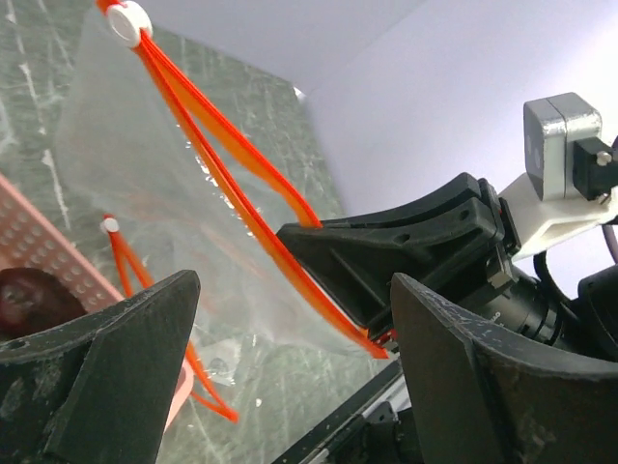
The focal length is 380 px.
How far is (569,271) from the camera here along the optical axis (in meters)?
0.687

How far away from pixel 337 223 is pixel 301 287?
4.5cm

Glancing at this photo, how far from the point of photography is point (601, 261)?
0.659 metres

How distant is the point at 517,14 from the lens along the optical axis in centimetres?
70.7

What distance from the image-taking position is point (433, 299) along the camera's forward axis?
11.8 centimetres

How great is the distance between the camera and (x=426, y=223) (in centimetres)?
20.1

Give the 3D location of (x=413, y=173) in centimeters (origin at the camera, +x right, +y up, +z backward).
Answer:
(23.5, 13.6, -84.1)

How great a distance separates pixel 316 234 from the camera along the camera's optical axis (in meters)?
0.224

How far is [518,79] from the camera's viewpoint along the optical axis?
71.4 cm

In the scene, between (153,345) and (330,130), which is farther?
(330,130)

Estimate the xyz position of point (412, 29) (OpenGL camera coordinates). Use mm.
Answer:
(231, 451, -826)

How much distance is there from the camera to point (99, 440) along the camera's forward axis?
0.088 metres

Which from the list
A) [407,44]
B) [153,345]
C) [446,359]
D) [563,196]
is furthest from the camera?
[407,44]

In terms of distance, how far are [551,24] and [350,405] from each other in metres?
0.764

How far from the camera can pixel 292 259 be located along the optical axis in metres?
0.213

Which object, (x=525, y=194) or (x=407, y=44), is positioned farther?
(x=407, y=44)

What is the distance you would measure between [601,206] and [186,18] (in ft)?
2.340

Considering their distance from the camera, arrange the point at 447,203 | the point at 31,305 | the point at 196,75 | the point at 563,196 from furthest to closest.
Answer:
the point at 196,75 → the point at 31,305 → the point at 447,203 → the point at 563,196

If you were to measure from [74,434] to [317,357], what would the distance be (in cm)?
56.6

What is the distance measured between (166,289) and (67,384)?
54 millimetres

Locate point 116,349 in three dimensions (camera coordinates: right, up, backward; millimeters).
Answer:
(-48, -29, -94)

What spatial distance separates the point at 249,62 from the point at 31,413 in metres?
0.871

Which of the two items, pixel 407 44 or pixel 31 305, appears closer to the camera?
pixel 31 305
